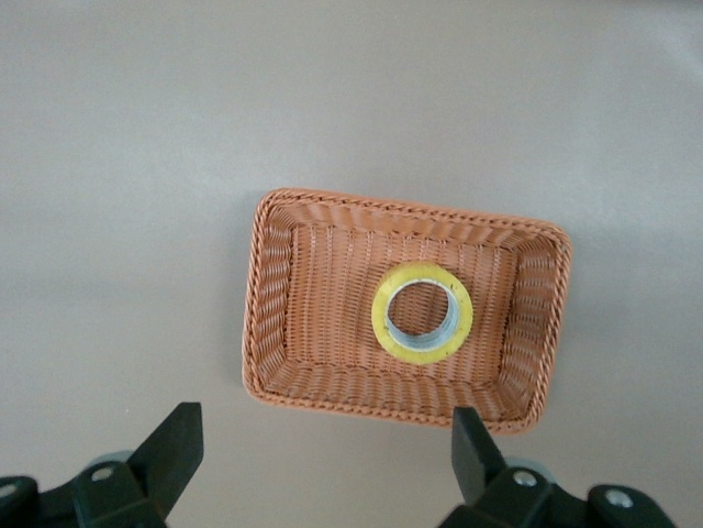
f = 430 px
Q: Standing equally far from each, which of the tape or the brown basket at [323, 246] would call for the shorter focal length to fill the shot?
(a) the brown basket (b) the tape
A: (a) the brown basket
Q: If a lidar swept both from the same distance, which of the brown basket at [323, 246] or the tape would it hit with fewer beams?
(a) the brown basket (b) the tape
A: (b) the tape
